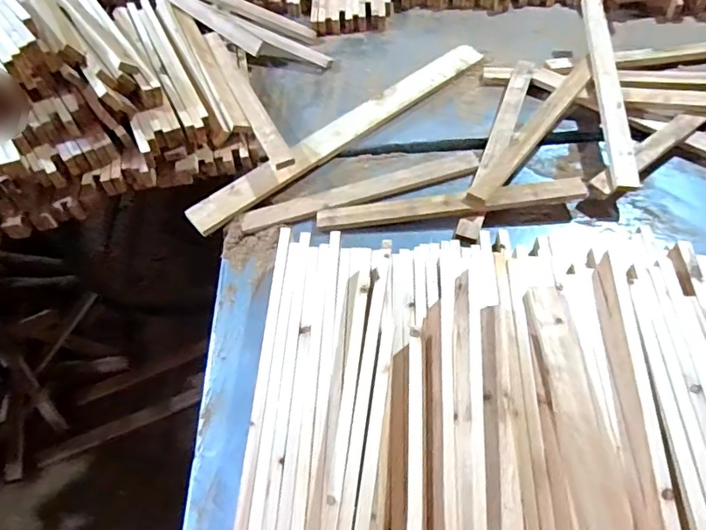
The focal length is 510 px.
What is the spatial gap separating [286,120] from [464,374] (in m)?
0.744

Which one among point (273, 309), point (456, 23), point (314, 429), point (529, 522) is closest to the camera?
point (529, 522)

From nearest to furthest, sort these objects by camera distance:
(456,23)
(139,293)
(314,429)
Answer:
(314,429) < (456,23) < (139,293)

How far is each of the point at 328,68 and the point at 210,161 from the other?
1.332 ft

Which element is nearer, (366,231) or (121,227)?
(366,231)

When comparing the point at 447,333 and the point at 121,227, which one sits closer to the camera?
the point at 447,333

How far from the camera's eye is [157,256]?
166.6 cm

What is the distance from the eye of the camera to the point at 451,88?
1124 millimetres

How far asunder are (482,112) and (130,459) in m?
1.243

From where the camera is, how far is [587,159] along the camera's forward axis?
39.47 inches

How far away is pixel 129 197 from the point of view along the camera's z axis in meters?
1.717

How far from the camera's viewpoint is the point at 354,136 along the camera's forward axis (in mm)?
1061

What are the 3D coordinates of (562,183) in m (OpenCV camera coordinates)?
(0.373, -0.146, 0.918)

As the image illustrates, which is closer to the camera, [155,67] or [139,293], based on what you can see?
[155,67]

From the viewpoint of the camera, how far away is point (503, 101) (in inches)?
42.10

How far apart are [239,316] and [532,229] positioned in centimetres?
54.2

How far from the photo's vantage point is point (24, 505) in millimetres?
1303

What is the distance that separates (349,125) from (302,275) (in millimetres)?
411

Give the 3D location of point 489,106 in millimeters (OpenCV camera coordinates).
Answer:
(285, -331, 1074)

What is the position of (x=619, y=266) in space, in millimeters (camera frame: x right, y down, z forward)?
(383, 2, 744)

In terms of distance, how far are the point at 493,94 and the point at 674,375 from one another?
2.235 ft

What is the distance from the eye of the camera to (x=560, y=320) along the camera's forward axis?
72.3 cm

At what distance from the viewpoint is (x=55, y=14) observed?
1.074 m
